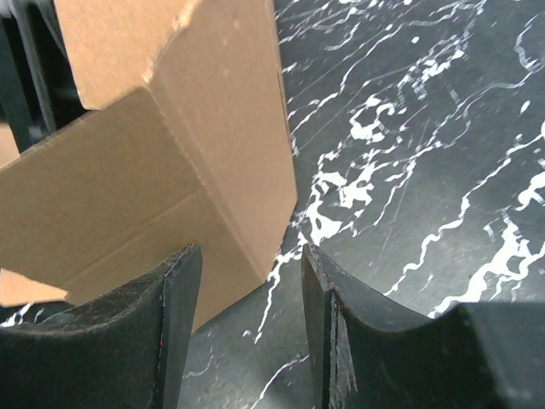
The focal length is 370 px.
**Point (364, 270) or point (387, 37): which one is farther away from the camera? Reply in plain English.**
Point (387, 37), by depth.

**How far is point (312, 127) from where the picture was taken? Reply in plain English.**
The depth is 292 millimeters.

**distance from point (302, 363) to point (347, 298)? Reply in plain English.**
They're about 154 millimeters apart.

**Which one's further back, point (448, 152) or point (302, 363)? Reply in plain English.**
Point (448, 152).

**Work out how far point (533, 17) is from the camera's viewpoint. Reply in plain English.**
Roughly 303 millimeters from the viewpoint.

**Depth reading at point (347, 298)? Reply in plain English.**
About 86 millimeters.

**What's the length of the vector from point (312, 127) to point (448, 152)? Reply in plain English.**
About 101 millimeters, straight-line.

